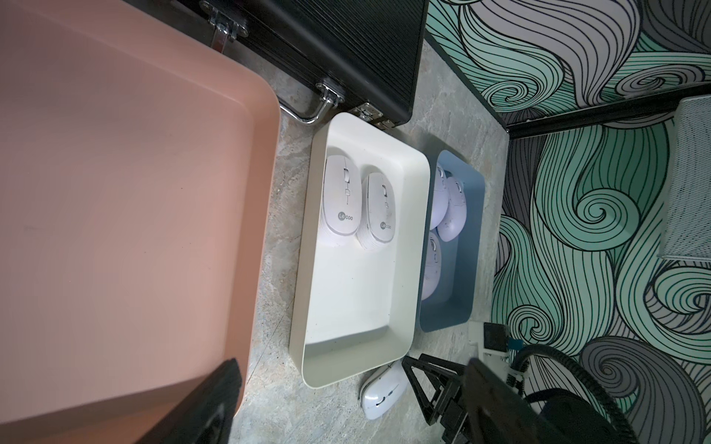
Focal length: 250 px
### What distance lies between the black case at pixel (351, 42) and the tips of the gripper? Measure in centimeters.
25.0cm.

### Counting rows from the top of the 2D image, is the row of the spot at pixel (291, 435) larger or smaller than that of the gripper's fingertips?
Larger.

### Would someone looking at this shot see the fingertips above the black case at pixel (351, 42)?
No.

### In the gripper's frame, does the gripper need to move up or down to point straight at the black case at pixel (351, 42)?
Up.

